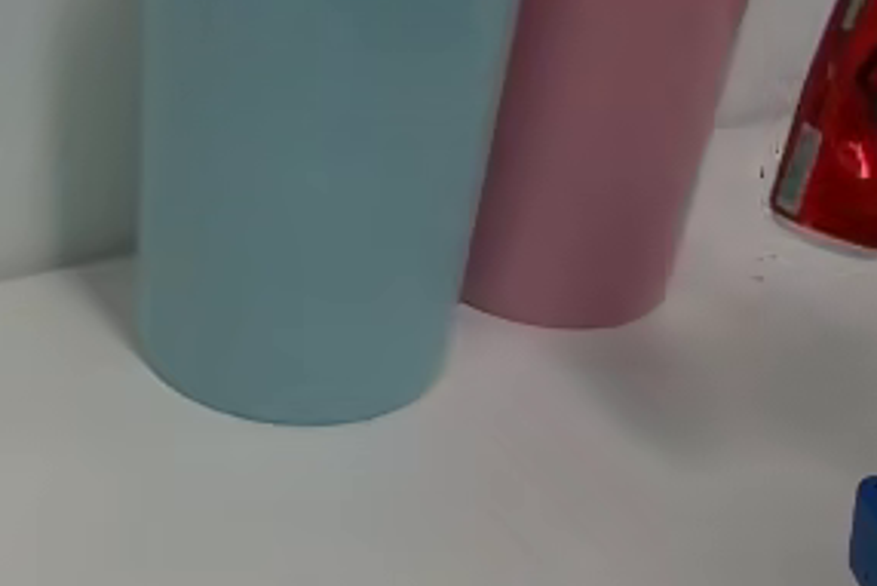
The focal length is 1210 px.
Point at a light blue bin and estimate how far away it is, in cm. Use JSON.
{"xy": [326, 72], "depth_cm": 43.5}
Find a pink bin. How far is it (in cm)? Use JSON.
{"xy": [633, 4], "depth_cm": 54.4}
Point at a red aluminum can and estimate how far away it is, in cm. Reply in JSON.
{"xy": [835, 161], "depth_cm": 45.2}
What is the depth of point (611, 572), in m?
0.44
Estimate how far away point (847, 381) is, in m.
0.60
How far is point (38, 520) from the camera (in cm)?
41.9
